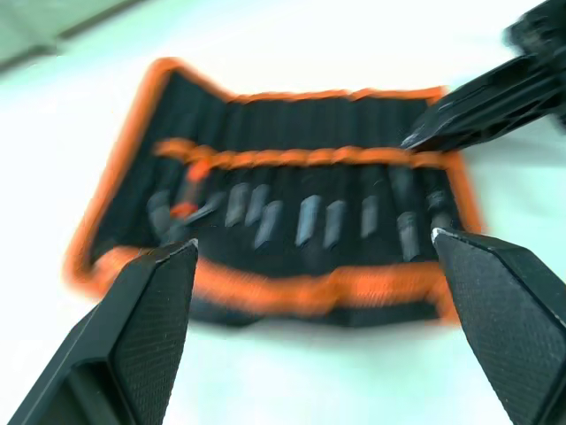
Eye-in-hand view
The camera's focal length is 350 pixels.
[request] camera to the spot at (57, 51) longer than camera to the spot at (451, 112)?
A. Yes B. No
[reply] A.
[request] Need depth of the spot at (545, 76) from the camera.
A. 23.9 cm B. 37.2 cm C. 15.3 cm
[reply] C.
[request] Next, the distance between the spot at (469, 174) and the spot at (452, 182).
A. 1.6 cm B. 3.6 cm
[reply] A.
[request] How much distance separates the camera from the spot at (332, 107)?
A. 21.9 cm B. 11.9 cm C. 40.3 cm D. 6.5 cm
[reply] A.
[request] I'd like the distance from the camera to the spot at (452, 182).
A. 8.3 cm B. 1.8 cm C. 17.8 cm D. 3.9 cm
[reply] C.
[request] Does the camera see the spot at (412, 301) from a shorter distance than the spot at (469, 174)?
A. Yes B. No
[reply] A.
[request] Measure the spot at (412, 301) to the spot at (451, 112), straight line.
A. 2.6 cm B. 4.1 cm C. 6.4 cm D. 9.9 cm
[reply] D.
